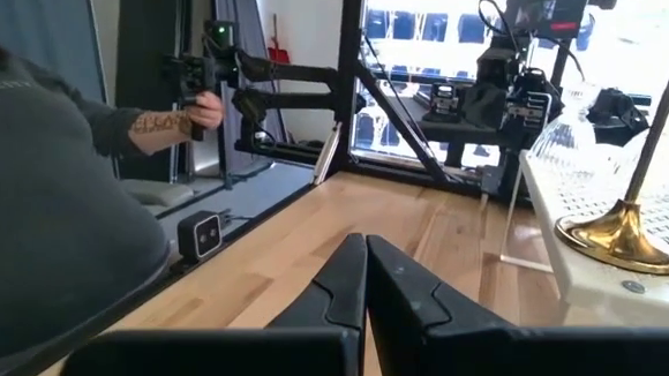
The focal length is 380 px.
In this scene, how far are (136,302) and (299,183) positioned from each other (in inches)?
16.14

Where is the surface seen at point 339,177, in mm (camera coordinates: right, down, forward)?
(11, -24, 807)

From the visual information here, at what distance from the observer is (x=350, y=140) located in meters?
0.82

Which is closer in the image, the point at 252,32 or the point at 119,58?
the point at 119,58

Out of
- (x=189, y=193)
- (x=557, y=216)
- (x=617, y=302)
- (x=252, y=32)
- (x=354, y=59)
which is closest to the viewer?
(x=617, y=302)

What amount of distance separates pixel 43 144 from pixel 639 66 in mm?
3100

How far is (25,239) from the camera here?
21.13 inches

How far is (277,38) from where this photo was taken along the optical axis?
139.59 inches

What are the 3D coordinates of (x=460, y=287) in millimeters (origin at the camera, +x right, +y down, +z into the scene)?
(151, 120, 450)

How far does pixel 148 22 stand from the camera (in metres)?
2.37

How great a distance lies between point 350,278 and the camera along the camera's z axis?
0.248 feet

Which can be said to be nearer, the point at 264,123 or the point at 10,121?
the point at 10,121

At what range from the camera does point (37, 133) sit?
23.44 inches

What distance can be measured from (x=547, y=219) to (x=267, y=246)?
349mm

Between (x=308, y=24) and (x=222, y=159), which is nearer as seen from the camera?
(x=222, y=159)

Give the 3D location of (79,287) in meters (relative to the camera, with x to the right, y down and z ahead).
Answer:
(-0.395, 0.154, 0.573)

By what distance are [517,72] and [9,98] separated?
0.81 m

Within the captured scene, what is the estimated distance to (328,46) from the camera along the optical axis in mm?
3447

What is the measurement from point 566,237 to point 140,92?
272.6 cm

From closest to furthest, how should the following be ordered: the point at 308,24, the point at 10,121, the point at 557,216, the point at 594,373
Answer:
the point at 594,373, the point at 557,216, the point at 10,121, the point at 308,24

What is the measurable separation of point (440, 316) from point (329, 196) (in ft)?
2.10

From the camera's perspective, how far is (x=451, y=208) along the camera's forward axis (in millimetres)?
685

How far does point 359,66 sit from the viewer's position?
76.3 centimetres
